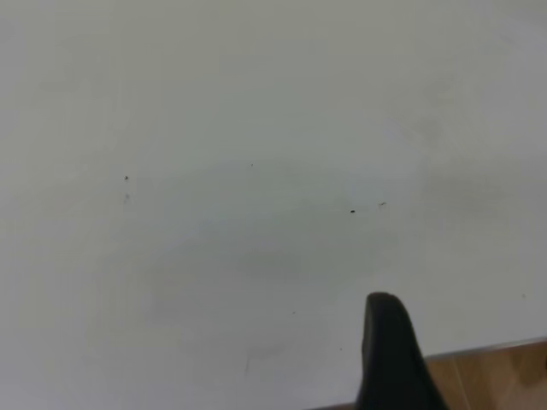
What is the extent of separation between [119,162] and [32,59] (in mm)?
169

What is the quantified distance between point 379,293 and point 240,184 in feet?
0.53

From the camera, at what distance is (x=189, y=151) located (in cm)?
50.6

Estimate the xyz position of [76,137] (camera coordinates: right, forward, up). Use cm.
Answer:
(-19.8, 51.5, 7.3)

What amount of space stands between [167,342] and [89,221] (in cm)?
13.6

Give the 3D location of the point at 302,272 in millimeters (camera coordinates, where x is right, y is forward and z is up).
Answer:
(20, 449, -52)

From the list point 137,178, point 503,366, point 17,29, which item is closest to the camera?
point 503,366

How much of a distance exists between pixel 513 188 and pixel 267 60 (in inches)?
10.81

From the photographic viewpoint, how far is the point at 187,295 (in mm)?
441

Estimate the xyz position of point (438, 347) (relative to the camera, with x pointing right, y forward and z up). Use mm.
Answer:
(127, 419, -108)

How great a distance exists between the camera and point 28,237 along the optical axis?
18.42 inches

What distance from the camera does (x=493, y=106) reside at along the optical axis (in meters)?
0.52

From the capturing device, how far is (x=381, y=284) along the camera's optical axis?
17.46 inches

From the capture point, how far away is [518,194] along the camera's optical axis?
479 millimetres

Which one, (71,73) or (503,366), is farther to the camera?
(71,73)

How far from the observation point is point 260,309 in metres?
0.43

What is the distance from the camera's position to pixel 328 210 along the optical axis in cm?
47.5

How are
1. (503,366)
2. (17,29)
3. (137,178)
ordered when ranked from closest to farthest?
1. (503,366)
2. (137,178)
3. (17,29)

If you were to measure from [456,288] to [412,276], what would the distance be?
0.04 meters

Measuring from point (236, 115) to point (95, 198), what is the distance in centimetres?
15.7

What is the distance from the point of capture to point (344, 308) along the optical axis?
0.43 meters

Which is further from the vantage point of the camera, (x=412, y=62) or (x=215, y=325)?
(x=412, y=62)

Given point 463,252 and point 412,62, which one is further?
point 412,62
